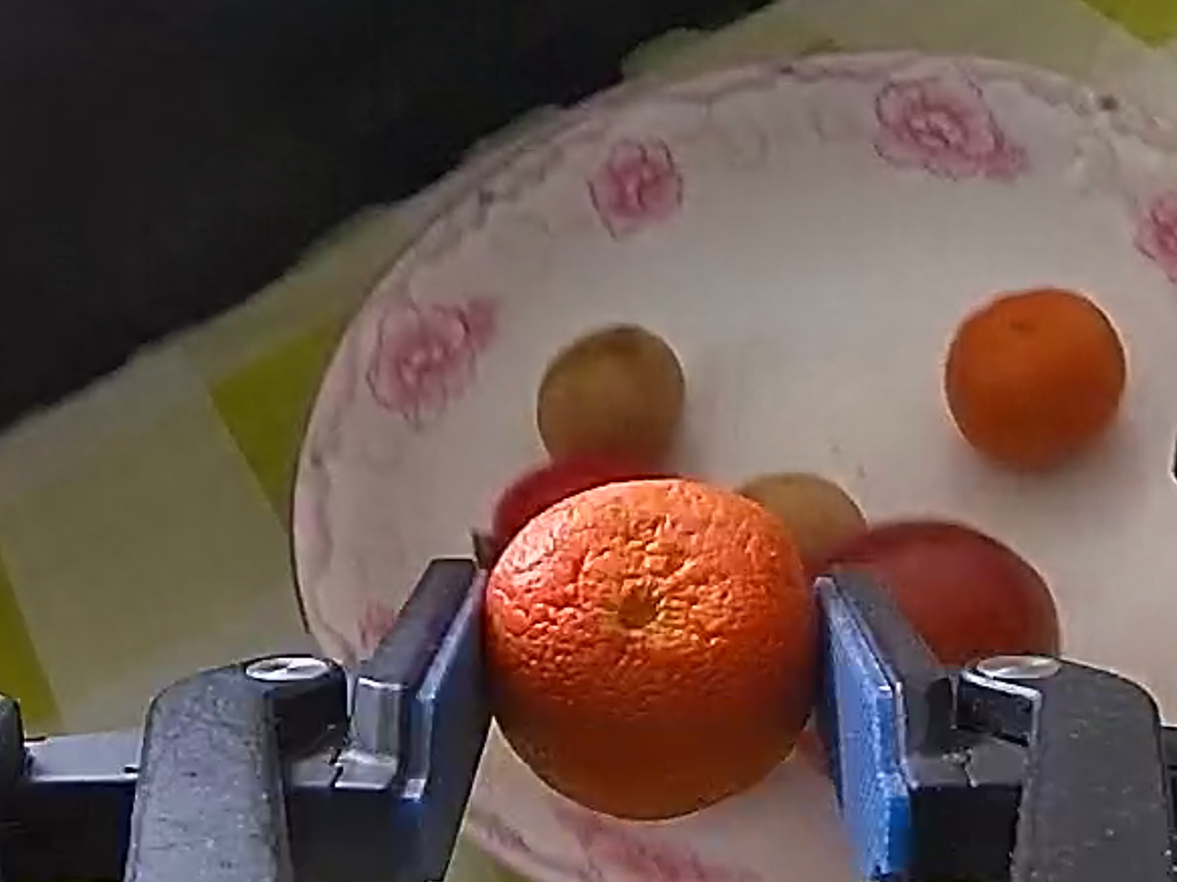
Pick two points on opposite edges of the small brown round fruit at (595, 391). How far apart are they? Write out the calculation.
Real size ≈ 2.5 cm
Opposite edges: (540, 386), (682, 399)
Size in pixels = √((682 − 540)² + (399 − 386)²) = 143 px
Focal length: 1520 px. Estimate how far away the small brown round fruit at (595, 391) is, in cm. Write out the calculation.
Depth = focal length × real size ÷ size in pixels = 1520 × 2.5 ÷ 143 = 26.6 cm
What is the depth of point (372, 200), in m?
0.343
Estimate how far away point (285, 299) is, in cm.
32.9
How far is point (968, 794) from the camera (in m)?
0.099
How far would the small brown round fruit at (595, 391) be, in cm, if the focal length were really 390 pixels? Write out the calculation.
Depth = focal length × real size ÷ size in pixels = 390 × 2.5 ÷ 143 = 6.8 cm
